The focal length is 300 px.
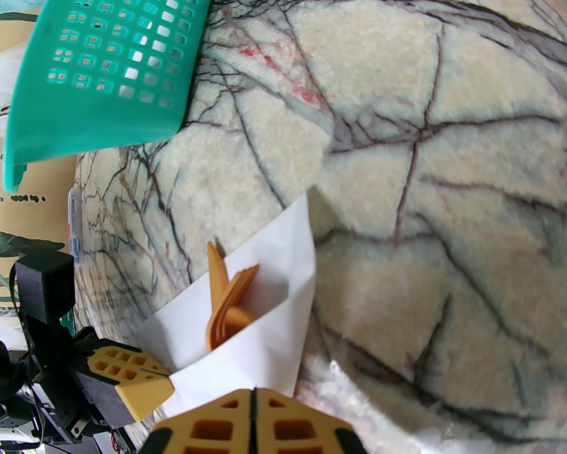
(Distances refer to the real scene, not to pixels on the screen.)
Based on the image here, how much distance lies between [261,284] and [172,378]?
0.109 metres

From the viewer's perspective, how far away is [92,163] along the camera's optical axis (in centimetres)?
35.0

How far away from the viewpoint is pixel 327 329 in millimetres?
103

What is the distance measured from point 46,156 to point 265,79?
11.0 cm

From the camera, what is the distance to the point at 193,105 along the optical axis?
16.6cm

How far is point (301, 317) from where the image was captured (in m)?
0.105

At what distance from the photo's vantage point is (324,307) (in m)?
0.105

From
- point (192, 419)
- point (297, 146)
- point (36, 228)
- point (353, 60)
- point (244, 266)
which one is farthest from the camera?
point (36, 228)

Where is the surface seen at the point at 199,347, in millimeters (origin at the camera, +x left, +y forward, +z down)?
(33, 161, 68)

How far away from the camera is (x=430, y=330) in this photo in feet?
0.248

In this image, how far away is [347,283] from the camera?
0.098 m

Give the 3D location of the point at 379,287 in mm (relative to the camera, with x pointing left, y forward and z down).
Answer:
(-40, 89, 19)

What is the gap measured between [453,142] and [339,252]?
0.055 m

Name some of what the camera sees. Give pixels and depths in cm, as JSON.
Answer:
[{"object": "orange-brown utensils", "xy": [225, 305], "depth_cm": 12.4}]

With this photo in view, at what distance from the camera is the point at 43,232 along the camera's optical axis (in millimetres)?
497

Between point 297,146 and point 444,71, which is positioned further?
point 297,146

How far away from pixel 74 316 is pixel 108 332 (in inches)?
10.91

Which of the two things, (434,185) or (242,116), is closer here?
(434,185)
